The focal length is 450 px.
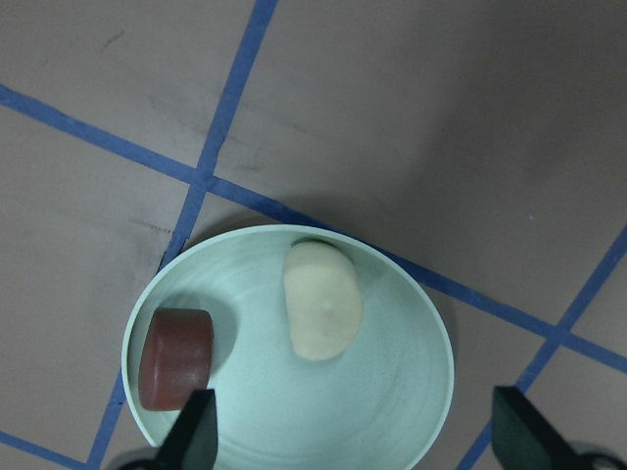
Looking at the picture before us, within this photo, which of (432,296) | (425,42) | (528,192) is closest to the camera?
(425,42)

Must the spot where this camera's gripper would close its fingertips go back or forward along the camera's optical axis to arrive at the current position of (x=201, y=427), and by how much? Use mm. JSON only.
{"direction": "back", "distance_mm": 34}

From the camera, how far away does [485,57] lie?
9.31 inches

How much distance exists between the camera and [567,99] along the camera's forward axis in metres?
0.242

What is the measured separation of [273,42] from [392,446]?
10.13 inches

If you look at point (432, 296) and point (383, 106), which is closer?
point (383, 106)

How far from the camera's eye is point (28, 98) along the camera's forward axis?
0.249 m

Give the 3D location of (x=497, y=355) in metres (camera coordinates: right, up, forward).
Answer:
(0.115, -0.078, 0.290)

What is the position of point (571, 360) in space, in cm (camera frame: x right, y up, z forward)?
(16.3, -8.1, 29.0)

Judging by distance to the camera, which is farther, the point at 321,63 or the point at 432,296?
the point at 432,296

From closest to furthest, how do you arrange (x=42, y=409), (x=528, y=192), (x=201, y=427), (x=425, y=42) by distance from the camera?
(x=201, y=427), (x=425, y=42), (x=528, y=192), (x=42, y=409)

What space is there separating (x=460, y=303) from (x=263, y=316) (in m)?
0.123

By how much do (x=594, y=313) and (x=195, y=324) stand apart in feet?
0.792

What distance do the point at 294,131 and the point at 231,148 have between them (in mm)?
37

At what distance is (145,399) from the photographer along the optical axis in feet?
0.842

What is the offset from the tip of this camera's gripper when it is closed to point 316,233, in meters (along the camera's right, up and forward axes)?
(-0.012, 0.059, 0.082)

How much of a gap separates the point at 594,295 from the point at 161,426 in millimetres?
283

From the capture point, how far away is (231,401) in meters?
0.301

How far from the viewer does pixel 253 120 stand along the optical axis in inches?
9.83

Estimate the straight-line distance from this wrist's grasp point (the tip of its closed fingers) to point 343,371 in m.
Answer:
0.136

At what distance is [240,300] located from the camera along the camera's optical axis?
0.279 m

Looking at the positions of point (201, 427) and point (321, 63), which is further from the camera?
point (321, 63)

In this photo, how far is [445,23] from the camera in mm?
232

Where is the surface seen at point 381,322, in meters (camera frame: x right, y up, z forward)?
(0.040, -0.055, 0.281)

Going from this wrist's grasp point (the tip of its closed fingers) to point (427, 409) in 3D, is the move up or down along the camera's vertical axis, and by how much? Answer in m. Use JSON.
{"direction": "down", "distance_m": 0.052}

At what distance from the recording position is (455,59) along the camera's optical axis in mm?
237

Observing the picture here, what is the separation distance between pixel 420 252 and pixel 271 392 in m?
0.134
